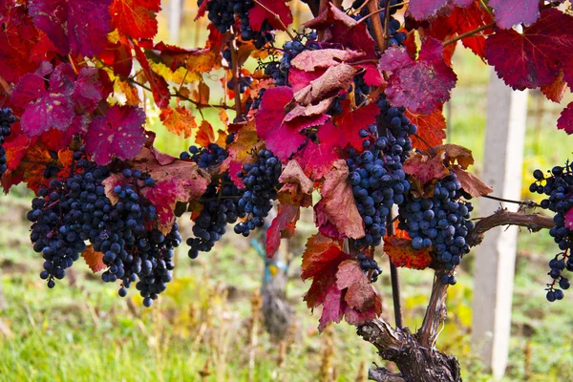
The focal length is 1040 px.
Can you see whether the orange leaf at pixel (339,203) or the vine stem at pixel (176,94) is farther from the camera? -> The vine stem.
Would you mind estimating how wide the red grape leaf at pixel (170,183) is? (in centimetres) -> Approx. 7.8 centimetres.
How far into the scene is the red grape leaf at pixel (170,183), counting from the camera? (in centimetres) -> Approx. 119.2 centimetres.
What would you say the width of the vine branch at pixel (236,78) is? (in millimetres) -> Approx. 9 millimetres.
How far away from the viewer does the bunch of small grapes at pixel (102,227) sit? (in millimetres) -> Approx. 1180 millimetres.
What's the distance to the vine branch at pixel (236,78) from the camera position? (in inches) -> Approx. 53.0 inches.
